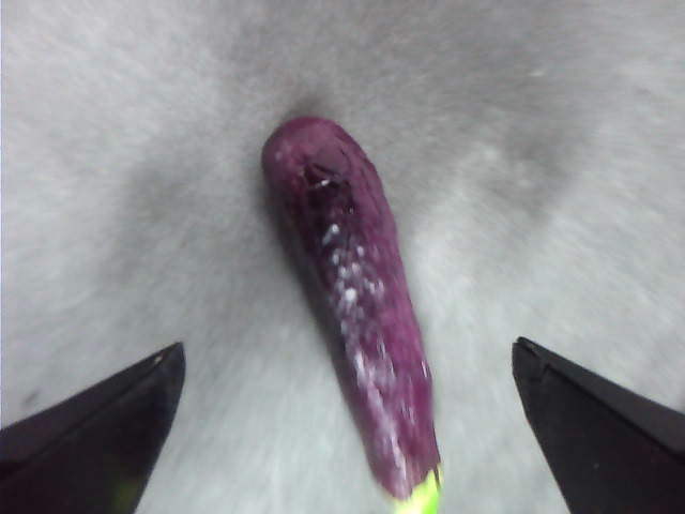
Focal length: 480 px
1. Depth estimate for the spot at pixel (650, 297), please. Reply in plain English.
It's about 25.9 centimeters away.
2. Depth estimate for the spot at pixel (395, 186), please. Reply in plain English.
It's about 21.2 centimeters away.
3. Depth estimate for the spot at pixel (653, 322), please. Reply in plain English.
It's about 26.1 centimeters away.
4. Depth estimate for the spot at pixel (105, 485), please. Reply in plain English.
It's about 9.5 centimeters away.
